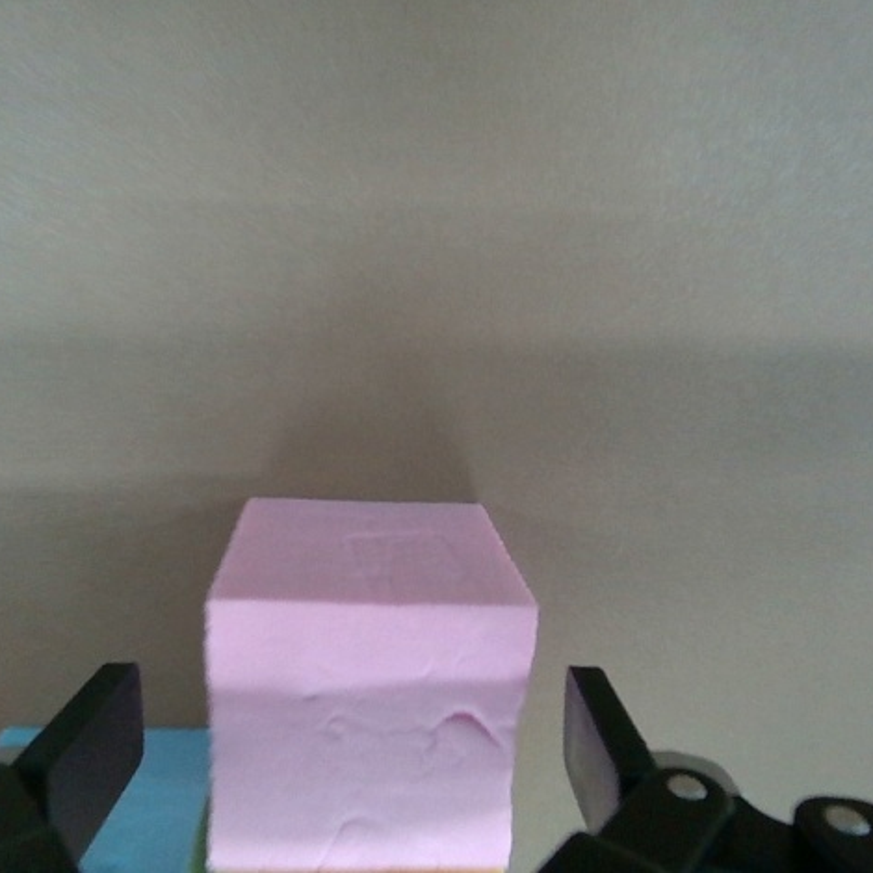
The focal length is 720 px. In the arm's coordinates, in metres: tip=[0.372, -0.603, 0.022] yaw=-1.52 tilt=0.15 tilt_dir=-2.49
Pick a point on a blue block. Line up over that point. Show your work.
Blue block: at (160, 799)
Going straight down, the gripper lands at: (352, 707)
Offset right in the image ≈ -0.047 m
Offset up in the image ≈ -0.028 m
Image right, in the arm's axes = (cos(yaw), sin(yaw)) = (cos(-1.52), sin(-1.52)) = (0.051, -0.999)
Image up, in the arm's axes = (-sin(yaw), cos(yaw)) = (0.999, 0.051)
Move = offset right × image right + offset up × image up = -0.047 × (0.051, -0.999) + (-0.028) × (0.999, 0.051) = (-0.030, 0.046) m
Target = tip + move = (0.372, -0.603) + (-0.030, 0.046) = (0.342, -0.557) m
Distance to move = √((-0.030)² + 0.046²) = 0.055 m
Already lined up (within 0.02 m)? 0.055 ≥ 0.02, so no
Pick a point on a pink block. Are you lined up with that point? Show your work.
Pink block: at (364, 695)
Going straight down, the gripper lands at: (352, 707)
Offset right in the image ≈ 0.002 m
Offset up in the image ≈ 0.026 m
Image right, in the arm's axes = (cos(yaw), sin(yaw)) = (cos(-1.52), sin(-1.52)) = (0.051, -0.999)
Image up, in the arm's axes = (-sin(yaw), cos(yaw)) = (0.999, 0.051)
Move = offset right × image right + offset up × image up = 0.002 × (0.051, -0.999) + 0.026 × (0.999, 0.051) = (0.026, -0.001) m
Target = tip + move = (0.372, -0.603) + (0.026, -0.001) = (0.398, -0.604) m
Distance to move = √(0.026² + (-0.001)²) = 0.026 m
Lined up (within 0.02 m)? 0.026 ≥ 0.02, so no
